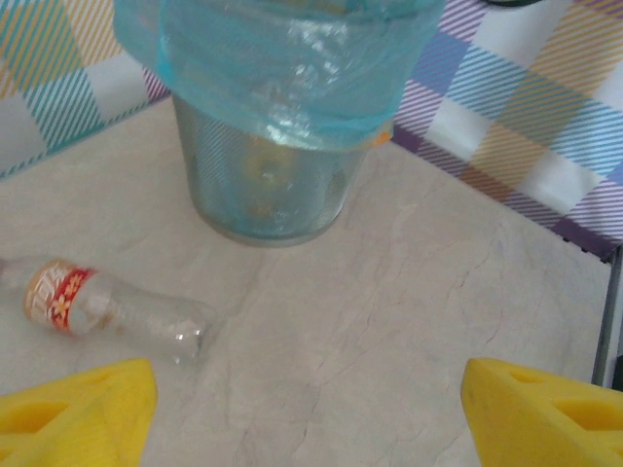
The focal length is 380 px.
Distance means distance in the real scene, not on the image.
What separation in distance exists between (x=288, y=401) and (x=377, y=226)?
0.852 ft

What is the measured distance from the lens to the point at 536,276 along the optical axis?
0.515 meters

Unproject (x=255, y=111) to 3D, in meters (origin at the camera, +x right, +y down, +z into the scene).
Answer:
(-0.038, -0.092, 0.285)

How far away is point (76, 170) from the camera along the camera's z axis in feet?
1.639

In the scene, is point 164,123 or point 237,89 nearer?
point 237,89

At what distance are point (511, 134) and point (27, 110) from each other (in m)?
0.681

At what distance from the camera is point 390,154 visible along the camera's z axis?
2.052 ft

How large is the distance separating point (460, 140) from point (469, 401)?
0.632 m

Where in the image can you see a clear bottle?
[97,306]

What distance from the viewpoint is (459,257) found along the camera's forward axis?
515mm

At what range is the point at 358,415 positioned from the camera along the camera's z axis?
1.214ft

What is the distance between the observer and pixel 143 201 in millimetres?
486

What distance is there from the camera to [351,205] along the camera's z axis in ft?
1.773

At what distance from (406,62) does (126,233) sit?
1.173 ft

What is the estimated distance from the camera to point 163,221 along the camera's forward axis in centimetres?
47.3

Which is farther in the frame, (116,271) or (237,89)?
(116,271)

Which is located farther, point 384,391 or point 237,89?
point 384,391

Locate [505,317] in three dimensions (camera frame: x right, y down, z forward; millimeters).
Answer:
(245, 102, 466)
